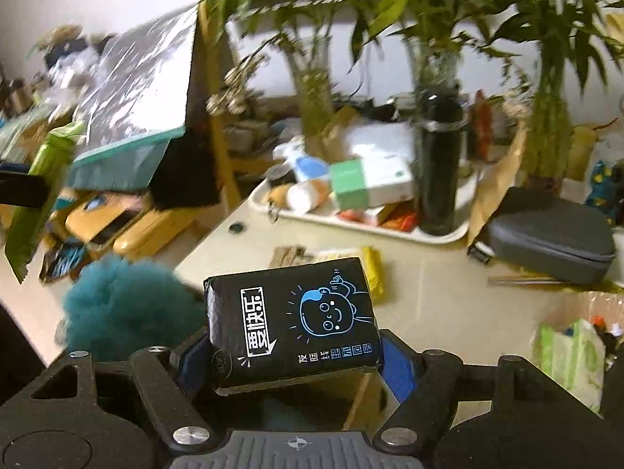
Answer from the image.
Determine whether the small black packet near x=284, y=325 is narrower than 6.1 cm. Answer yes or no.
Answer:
Yes.
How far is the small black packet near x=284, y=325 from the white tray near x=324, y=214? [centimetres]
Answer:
Around 55.0 cm, point to point.
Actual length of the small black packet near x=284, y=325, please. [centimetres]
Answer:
5.9 cm or so.
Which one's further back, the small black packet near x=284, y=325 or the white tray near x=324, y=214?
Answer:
I think the white tray.
